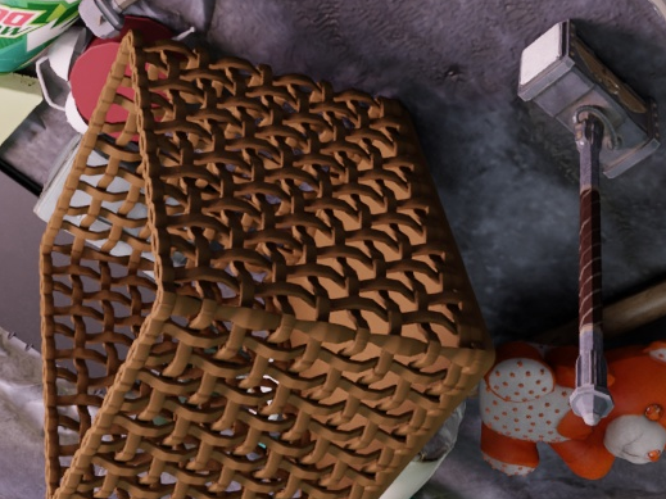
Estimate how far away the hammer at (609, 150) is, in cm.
70.0
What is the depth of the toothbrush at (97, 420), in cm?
104.2
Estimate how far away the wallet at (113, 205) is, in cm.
95.4
